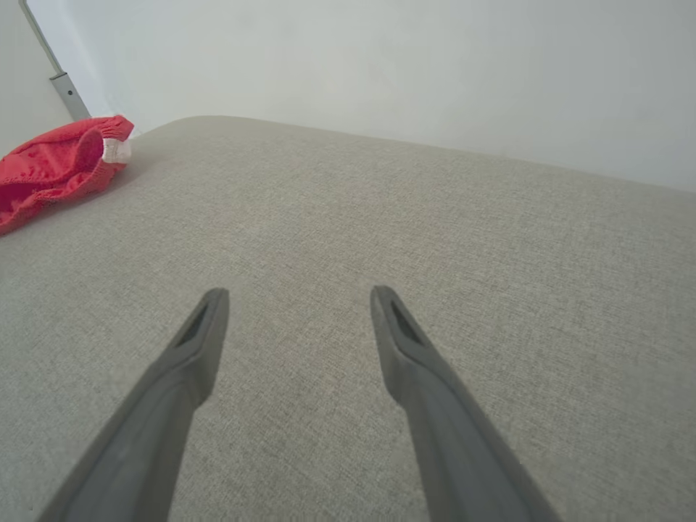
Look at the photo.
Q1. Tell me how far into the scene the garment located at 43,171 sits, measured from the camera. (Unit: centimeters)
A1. 37 cm

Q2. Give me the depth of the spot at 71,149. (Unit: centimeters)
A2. 39 cm

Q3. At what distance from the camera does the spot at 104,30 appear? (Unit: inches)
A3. 30 in

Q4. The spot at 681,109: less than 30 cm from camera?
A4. no

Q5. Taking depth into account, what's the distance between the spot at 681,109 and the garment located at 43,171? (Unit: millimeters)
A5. 669 mm

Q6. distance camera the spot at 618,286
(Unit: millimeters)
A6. 199 mm

